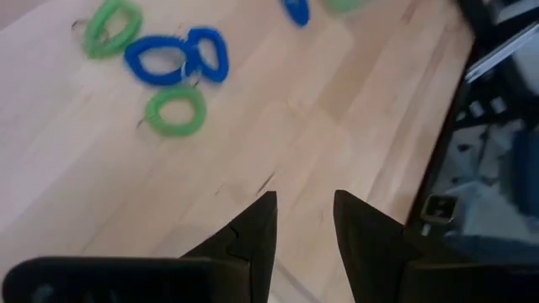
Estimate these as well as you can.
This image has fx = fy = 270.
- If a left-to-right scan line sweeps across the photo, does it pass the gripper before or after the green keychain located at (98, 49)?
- After
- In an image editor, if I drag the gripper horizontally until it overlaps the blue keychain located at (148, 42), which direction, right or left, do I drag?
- Left
